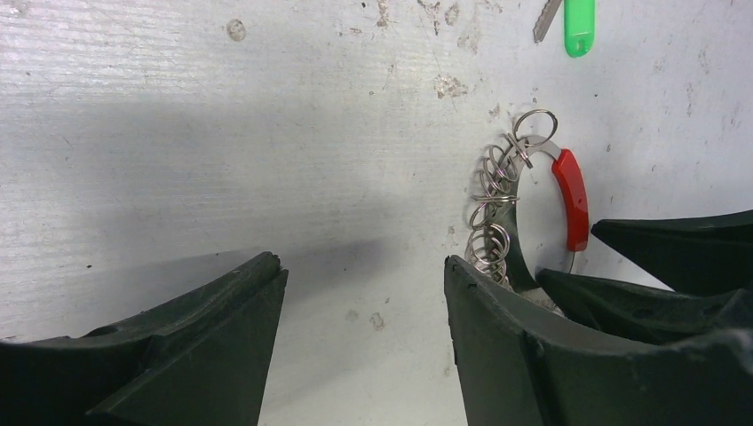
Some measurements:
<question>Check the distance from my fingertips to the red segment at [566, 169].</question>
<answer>Around 16.8cm, I'd say.</answer>
